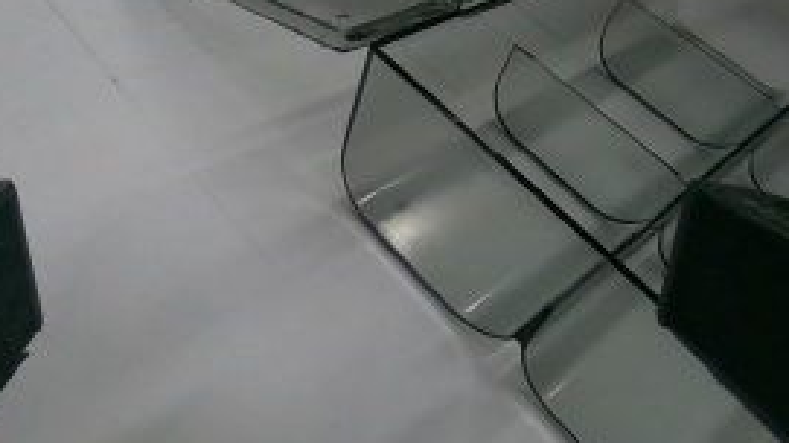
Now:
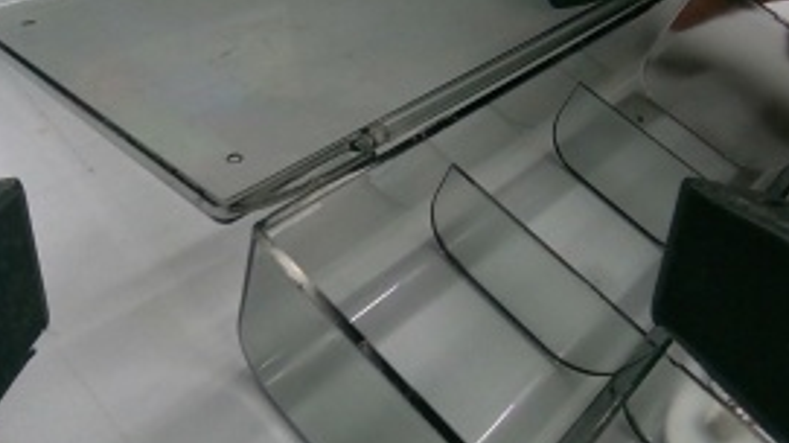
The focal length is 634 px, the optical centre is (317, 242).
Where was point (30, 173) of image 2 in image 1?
[161, 50]
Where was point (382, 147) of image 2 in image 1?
[466, 4]
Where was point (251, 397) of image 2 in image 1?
[349, 220]
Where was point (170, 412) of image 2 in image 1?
[283, 223]
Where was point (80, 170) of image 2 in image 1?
[201, 49]
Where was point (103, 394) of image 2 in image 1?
[230, 206]
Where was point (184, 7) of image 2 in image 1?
out of view
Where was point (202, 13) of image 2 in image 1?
out of view
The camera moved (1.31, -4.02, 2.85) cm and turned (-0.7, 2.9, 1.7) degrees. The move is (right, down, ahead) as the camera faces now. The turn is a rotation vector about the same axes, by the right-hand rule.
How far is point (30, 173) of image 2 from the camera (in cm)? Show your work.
Same point in image 1: (161, 50)
Lens distortion: small
With the camera's turn undone = (161, 50) rotated by (0.7, -2.9, -1.7) degrees = (120, 44)
Disparity in y = 44 − 173 = -129 px
Pixels from centre = 44 − 242 = -198 px
Depth = (focal length × move down − pixels from centre × move ahead) / disparity = (634 × (-4.02) − (-198) × 2.85) / (-129) = (-2548.68 − (-564.3)) / (-129) = -1984.38 / (-129) = 15.4 cm
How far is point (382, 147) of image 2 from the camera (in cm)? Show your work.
Same point in image 1: (466, 4)
Lens distortion: small
With the camera's turn undone = (466, 4) rotated by (0.7, -2.9, -1.7) degrees = (426, -6)
Disparity in y = -6 − 147 = -153 px
Pixels from centre = -6 − 242 = -248 px
Depth = (focal length × move down − pixels from centre × move ahead) / disparity = (634 × (-4.02) − (-248) × 2.85) / (-153) = (-2548.68 − (-706.8)) / (-153) = -1841.88 / (-153) = 12.0 cm
